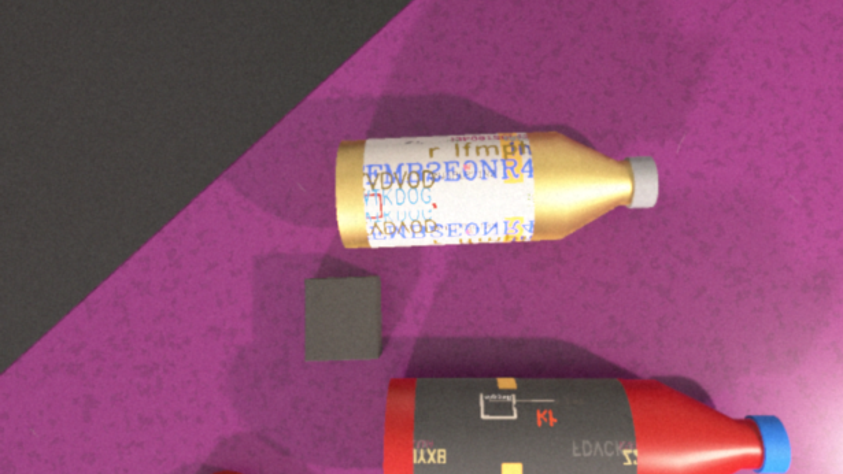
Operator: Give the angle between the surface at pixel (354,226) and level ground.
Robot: 43°
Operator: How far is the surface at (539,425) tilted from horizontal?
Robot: 28°
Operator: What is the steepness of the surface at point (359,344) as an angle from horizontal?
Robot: 0°
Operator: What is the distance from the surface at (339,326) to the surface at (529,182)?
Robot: 139 mm
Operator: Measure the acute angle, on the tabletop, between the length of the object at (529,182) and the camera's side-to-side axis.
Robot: 2°
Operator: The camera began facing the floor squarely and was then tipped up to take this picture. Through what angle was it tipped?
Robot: 4°
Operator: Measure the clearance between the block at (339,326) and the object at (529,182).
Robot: 17 mm
